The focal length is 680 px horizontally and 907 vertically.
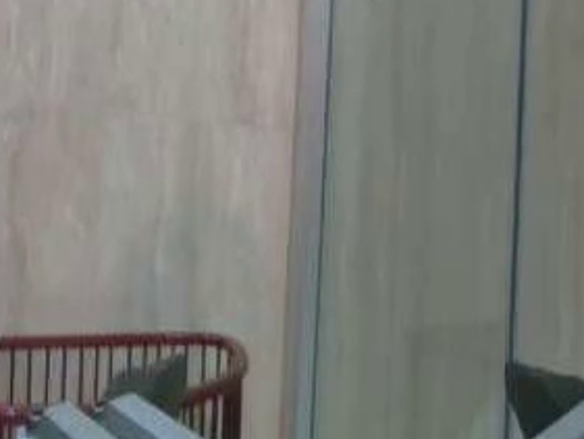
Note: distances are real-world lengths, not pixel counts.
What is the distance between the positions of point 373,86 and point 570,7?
28.6cm

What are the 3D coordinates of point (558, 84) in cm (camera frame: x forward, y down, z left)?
(58.9, -9.0, -23.8)

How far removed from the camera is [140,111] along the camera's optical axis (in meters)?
0.849

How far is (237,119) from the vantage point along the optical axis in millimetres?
906

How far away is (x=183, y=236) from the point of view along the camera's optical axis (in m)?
0.882

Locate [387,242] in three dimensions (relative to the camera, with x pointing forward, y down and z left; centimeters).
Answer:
(79.7, 1.9, -11.4)

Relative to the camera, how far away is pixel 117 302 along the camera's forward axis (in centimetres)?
84.9

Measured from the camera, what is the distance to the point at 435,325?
0.716m

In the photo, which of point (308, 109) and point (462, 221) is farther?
point (308, 109)

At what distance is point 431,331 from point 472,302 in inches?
2.86

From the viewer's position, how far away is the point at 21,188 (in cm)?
79.6

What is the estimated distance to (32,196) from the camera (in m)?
0.801

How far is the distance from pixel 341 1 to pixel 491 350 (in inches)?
16.72

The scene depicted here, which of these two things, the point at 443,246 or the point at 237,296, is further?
the point at 237,296

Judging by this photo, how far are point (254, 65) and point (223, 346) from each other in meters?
0.285

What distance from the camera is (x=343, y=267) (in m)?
0.883

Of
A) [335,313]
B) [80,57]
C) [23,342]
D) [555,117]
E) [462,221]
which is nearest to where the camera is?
[555,117]

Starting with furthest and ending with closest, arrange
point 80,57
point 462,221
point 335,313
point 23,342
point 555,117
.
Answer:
1. point 335,313
2. point 80,57
3. point 23,342
4. point 462,221
5. point 555,117

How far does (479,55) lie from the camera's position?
2.181 ft

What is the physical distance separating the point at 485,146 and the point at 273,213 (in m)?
0.357

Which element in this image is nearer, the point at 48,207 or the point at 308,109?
the point at 48,207

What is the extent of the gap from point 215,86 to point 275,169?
0.394 ft

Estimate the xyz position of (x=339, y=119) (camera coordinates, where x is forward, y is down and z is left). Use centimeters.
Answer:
(90.1, -10.1, -6.6)
